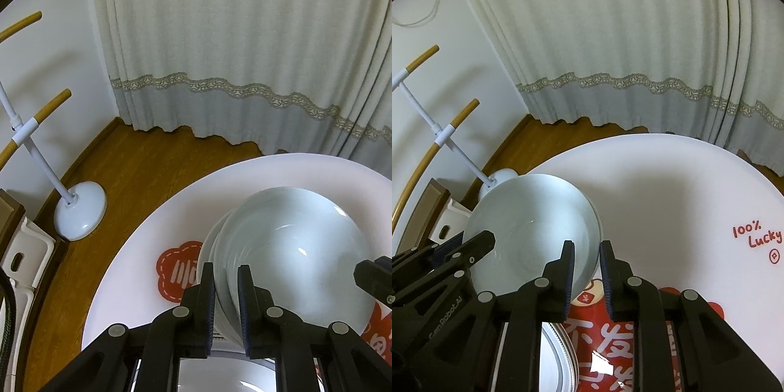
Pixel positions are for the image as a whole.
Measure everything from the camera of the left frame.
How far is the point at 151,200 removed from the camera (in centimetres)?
111.1

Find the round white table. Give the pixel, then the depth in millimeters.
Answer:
(163, 224), 256 millimeters

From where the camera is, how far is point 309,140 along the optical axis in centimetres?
99.0

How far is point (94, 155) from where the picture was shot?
1.361 meters

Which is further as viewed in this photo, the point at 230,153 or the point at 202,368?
the point at 230,153

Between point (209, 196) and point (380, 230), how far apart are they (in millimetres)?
249

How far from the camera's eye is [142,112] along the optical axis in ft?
4.197

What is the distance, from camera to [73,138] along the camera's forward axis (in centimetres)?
120.0

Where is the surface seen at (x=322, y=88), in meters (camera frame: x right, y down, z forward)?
(0.545, -0.504, 0.750)

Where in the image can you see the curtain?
[259, 79]

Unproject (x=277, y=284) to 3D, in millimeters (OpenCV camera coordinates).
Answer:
(59, 65, 141)

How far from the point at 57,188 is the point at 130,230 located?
0.449m

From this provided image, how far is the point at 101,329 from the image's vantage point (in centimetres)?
18.6

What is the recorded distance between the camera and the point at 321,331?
0.195 ft

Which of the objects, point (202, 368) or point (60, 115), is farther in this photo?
point (60, 115)

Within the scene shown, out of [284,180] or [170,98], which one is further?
[170,98]

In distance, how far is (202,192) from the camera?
11.05 inches

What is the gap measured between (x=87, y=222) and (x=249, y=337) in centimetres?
113.5

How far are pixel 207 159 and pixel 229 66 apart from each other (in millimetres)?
547
